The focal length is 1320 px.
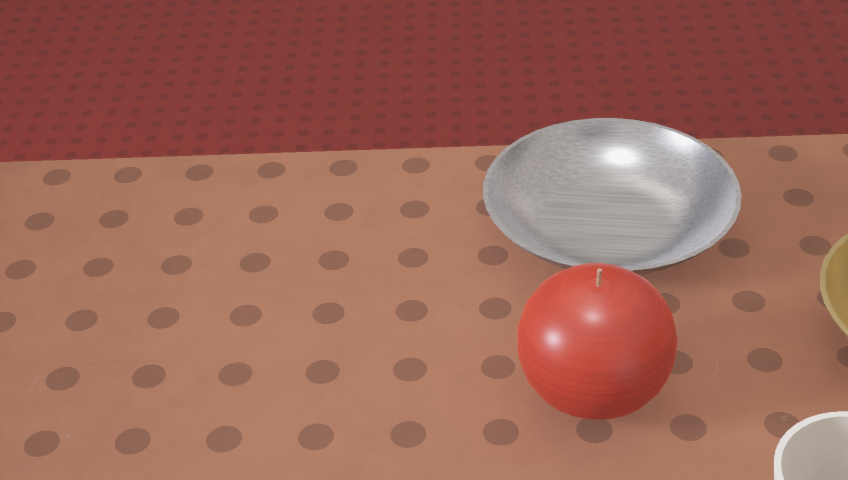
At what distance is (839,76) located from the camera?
2167 mm

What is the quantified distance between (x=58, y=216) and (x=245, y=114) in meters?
1.310

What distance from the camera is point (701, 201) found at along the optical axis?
829 mm

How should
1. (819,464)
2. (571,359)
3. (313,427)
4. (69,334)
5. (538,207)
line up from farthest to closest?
(538,207)
(69,334)
(313,427)
(571,359)
(819,464)

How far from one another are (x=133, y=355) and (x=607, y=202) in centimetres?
31.2

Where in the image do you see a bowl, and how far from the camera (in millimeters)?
(612, 194), 852 millimeters

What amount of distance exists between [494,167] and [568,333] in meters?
0.203

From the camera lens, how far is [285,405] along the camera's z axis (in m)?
0.723

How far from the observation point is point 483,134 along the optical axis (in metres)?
2.085

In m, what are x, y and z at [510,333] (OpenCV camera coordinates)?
(0.050, 0.054, 0.760)

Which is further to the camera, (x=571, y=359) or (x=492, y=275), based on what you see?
(x=492, y=275)

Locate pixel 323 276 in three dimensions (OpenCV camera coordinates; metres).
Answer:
(-0.062, 0.022, 0.808)

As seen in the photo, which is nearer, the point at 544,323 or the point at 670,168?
the point at 544,323

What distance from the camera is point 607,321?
65.7 centimetres

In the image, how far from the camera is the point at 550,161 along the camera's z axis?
86.6 cm

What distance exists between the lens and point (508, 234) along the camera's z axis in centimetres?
78.4

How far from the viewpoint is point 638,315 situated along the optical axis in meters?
0.661

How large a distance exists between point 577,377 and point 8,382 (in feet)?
1.069
